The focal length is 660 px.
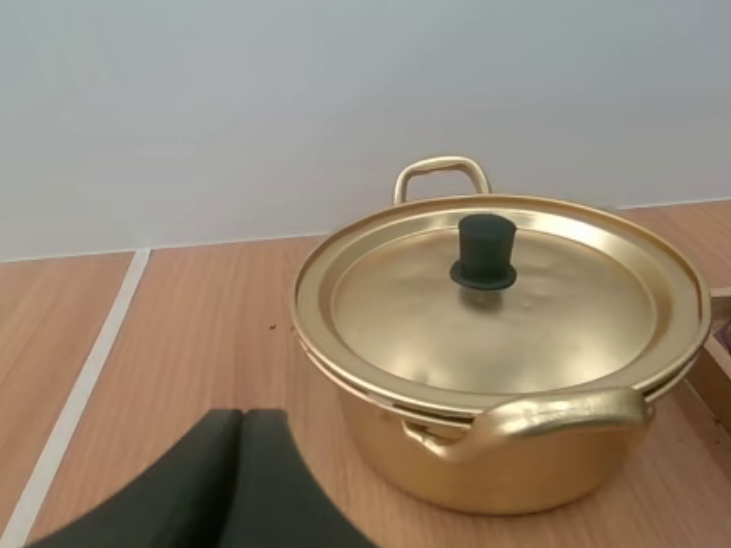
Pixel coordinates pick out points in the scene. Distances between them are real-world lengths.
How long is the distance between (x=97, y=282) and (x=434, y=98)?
0.874 feet

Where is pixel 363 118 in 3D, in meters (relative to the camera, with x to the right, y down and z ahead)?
(-0.002, -0.107, 0.454)

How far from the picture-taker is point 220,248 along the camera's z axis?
484 millimetres

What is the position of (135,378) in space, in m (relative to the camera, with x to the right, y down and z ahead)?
(-0.128, 0.058, 0.356)

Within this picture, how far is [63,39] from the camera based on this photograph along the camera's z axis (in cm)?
41.1

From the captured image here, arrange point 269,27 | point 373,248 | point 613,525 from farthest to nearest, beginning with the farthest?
point 269,27
point 373,248
point 613,525

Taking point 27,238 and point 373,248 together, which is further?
point 27,238

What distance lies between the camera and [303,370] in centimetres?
35.7

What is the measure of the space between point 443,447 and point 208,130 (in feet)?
1.003

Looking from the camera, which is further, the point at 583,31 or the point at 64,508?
the point at 583,31

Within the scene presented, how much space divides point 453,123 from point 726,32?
0.598 feet

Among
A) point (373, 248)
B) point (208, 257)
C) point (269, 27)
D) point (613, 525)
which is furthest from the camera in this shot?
point (208, 257)

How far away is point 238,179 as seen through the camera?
0.469 metres

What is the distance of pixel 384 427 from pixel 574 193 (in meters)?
0.307

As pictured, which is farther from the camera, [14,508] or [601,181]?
[601,181]

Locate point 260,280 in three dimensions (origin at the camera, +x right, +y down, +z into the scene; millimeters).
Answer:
(-71, 4, 442)

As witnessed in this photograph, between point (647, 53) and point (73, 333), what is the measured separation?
41.2 centimetres

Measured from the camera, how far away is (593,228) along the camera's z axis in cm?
32.3

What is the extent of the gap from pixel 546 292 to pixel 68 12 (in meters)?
0.340

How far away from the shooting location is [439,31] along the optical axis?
1.402 ft

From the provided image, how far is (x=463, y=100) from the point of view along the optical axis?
45.1 cm

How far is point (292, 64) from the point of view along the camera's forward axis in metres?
0.432

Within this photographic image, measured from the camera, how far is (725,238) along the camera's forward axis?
1.484ft
